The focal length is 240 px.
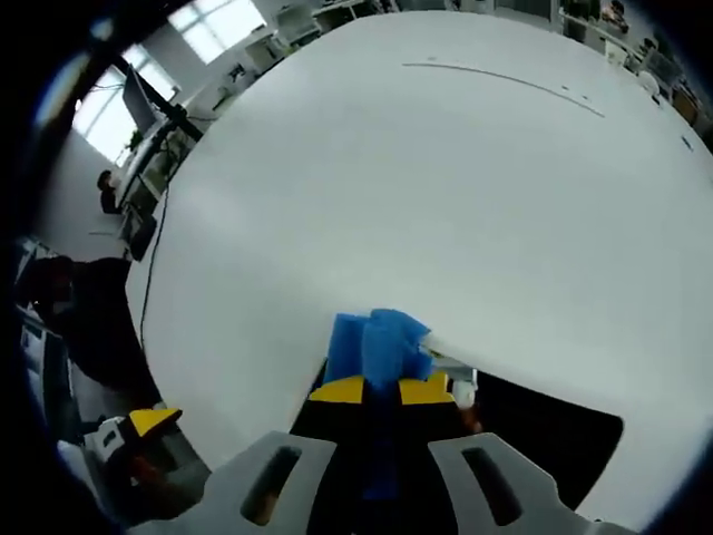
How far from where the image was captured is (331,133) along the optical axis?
22.5 cm

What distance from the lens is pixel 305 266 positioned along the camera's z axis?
0.178 m

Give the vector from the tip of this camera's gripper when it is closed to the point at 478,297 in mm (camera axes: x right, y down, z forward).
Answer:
(58, -40, 8)

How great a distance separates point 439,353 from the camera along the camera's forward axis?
12.5 cm

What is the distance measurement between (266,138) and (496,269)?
318 millimetres

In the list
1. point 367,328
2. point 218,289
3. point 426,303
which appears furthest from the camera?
point 218,289

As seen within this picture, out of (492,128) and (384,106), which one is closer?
(492,128)

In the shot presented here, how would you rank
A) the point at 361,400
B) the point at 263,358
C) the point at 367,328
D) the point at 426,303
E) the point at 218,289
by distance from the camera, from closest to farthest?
the point at 361,400 < the point at 367,328 < the point at 426,303 < the point at 263,358 < the point at 218,289

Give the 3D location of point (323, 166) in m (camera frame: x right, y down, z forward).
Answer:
(-0.043, -0.102, 0.209)

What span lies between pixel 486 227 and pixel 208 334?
262 millimetres

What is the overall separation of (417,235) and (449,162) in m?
0.075

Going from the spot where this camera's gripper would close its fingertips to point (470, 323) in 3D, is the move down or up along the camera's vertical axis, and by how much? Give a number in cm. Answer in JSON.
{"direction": "up", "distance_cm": 2.4}

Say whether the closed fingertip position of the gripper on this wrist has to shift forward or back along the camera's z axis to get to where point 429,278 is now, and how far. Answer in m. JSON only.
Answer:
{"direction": "forward", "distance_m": 0.020}

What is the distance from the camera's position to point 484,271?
0.139 meters

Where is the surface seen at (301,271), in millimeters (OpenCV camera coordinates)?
(-52, -1, 177)

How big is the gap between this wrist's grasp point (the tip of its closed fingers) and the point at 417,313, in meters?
0.038

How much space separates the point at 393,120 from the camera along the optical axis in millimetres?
206

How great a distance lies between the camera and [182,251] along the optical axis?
0.251 m

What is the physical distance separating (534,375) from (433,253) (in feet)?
0.347

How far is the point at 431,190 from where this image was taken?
16.8 centimetres

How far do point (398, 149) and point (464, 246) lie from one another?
0.109m

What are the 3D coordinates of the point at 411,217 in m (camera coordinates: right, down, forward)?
(0.031, -0.039, 0.165)

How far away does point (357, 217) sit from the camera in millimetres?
178

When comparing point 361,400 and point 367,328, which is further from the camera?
point 367,328

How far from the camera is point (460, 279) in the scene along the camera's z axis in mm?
142

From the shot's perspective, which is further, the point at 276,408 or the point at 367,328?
the point at 276,408
